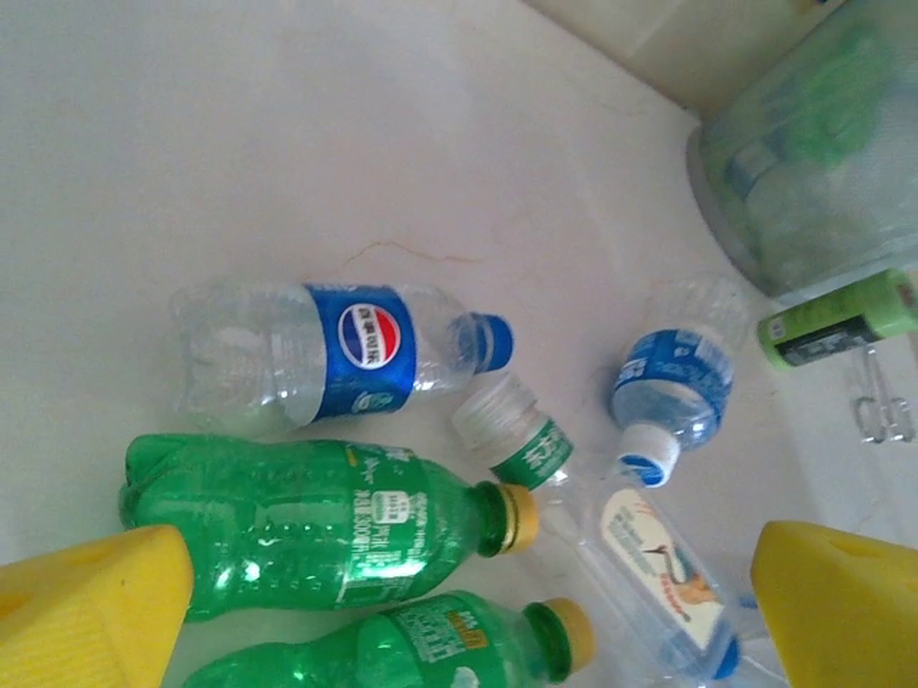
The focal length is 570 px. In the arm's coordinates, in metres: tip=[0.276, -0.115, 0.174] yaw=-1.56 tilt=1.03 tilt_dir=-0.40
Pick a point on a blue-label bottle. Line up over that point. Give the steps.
Blue-label bottle: at (344, 344)
Going straight down, the gripper lands at: (277, 583)
Error right in the picture: about 0.013 m
Error up in the picture: about 0.084 m
Picture right, in the arm's axes = (cos(yaw), sin(yaw)) = (cos(-1.56), sin(-1.56)) = (0.011, -1.000)
Picture up, in the arm's axes = (-sin(yaw), cos(yaw)) = (1.000, 0.011)
Move = error right * picture right + error up * picture up = 0.013 * (0.011, -1.000) + 0.084 * (1.000, 0.011) = (0.084, -0.012) m
Target = tip + move = (0.276, -0.115) + (0.084, -0.012) = (0.360, -0.127) m
Distance to move = sqrt(0.084^2 + (-0.012)^2) = 0.085 m
Lined up already (within 0.02 m)? 0.085 >= 0.02, so no
